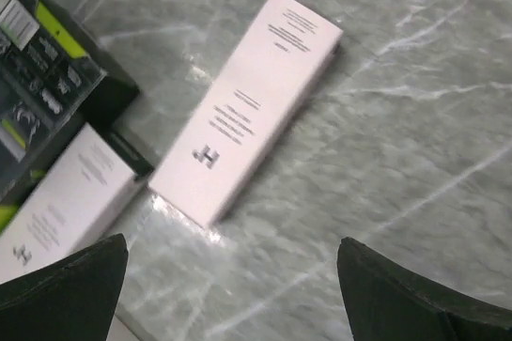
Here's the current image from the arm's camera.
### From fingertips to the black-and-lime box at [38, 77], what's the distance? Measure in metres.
0.213 m

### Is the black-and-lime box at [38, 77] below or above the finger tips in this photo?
Above

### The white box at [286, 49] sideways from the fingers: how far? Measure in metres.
Right by 0.034 m

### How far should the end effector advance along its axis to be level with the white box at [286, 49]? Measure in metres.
0.155 m

